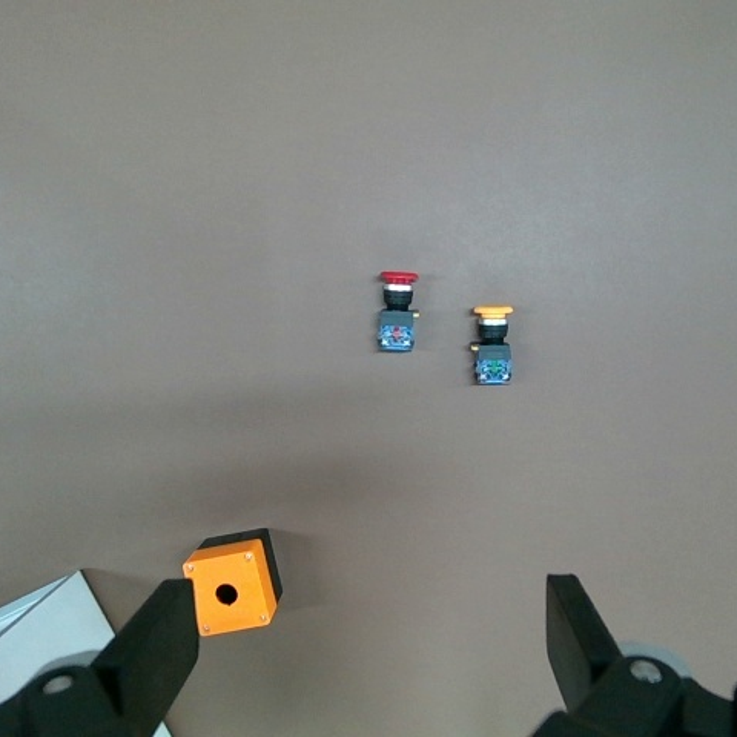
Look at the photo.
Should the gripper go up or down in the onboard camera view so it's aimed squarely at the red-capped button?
up
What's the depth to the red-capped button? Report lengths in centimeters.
58
